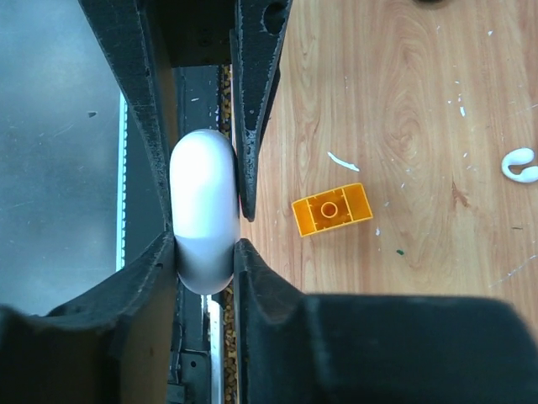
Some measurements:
Query: Does the orange block at [335, 208] have a width smaller than 2 in?
A: Yes
B: No
Result: A: Yes
Query: With the orange block at [335, 208] as the goal, is the required motion of the earbud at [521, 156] to the left or to the right in the image?
A: right
B: left
Result: B: left
